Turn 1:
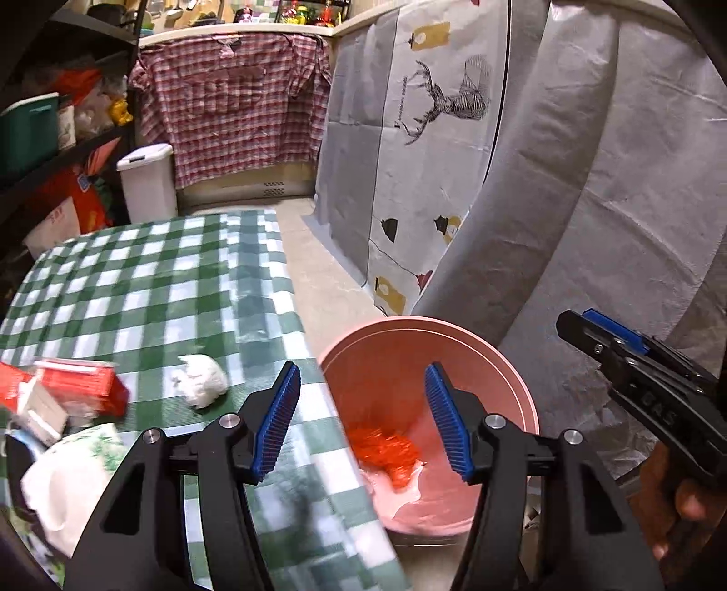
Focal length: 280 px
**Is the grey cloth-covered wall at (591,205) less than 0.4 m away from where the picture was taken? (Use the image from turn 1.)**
yes

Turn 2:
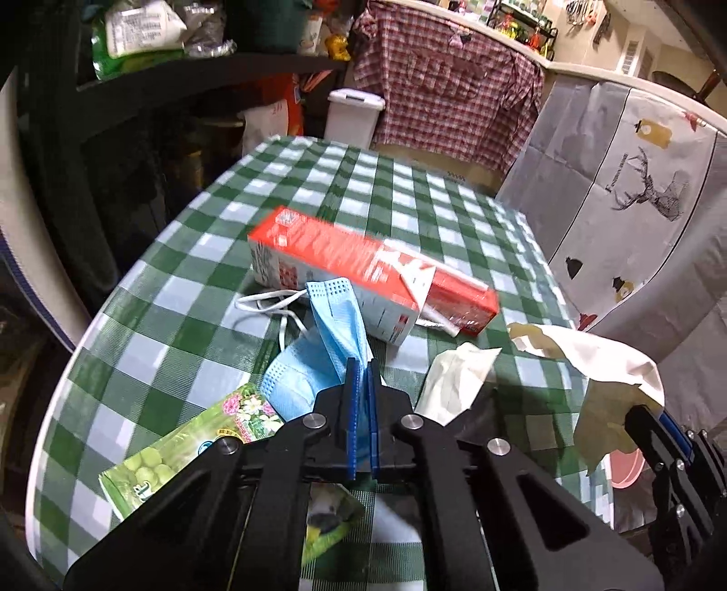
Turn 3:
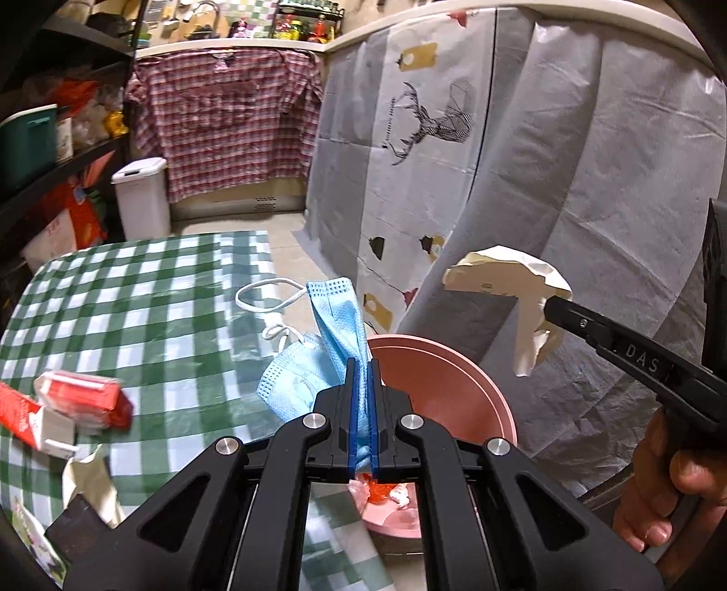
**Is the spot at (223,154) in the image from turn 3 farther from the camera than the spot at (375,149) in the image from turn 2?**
no

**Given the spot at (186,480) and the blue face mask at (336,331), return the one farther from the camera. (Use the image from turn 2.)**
the blue face mask at (336,331)

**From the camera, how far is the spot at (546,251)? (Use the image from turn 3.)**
approx. 0.310 m

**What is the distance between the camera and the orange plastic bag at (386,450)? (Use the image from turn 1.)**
approx. 0.413 m

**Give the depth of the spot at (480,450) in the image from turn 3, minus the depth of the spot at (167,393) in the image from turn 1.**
-0.106 m

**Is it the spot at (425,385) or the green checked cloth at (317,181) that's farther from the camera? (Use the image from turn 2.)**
the green checked cloth at (317,181)

